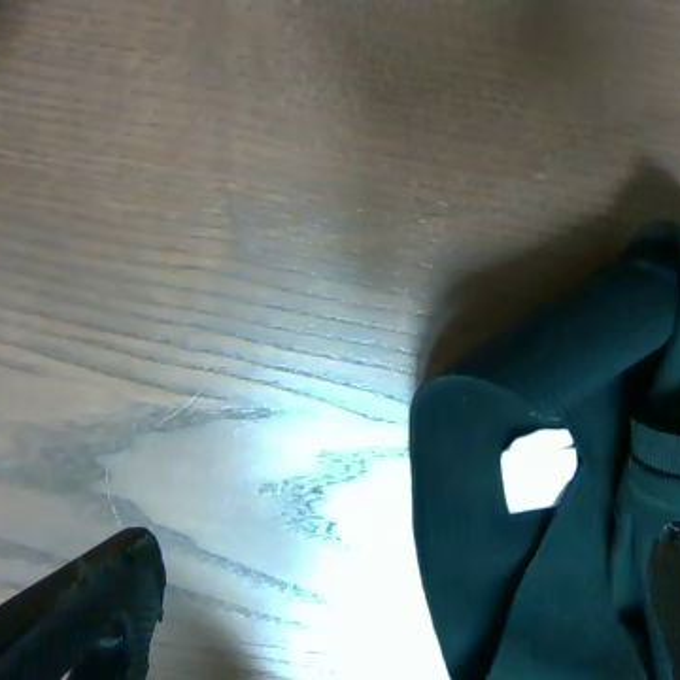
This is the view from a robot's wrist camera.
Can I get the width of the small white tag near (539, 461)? 2.8 centimeters
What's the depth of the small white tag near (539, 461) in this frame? 22.8 centimeters
